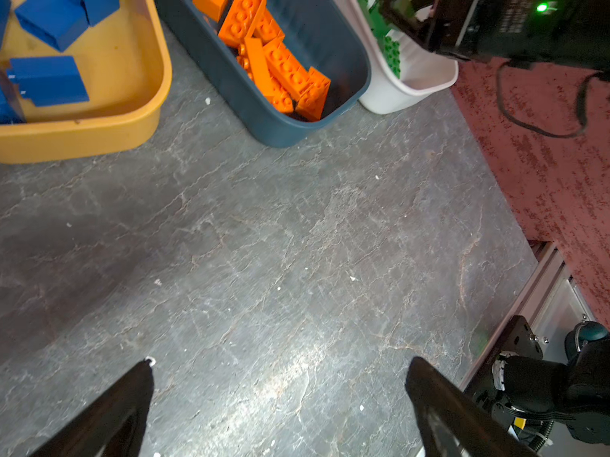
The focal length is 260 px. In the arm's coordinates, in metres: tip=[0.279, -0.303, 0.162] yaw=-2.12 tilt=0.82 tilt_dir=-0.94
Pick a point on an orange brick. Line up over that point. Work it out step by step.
Orange brick: pixel (287, 70)
Spot straight below the gripper: (212, 334)
Gap right in the picture ~ 0.062 m
Gap up in the picture ~ 0.265 m
Picture right, in the arm's axes = (cos(yaw), sin(yaw)) = (cos(-2.12), sin(-2.12)) = (-0.522, -0.853)
Picture up, in the arm's axes = (-sin(yaw), cos(yaw)) = (0.853, -0.522)
Move = gap right * picture right + gap up * picture up = 0.062 * (-0.522, -0.853) + 0.265 * (0.853, -0.522) = (0.194, -0.191) m
Target = tip + move = (0.279, -0.303) + (0.194, -0.191) = (0.473, -0.494) m
Distance to move = sqrt(0.194**2 + (-0.191)**2) = 0.272 m
Lined up before moving (within 0.02 m)? 0.272 >= 0.02, so no
